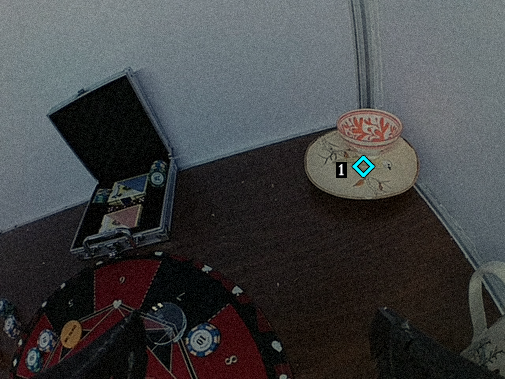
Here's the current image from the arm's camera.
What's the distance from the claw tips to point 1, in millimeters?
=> 391 mm
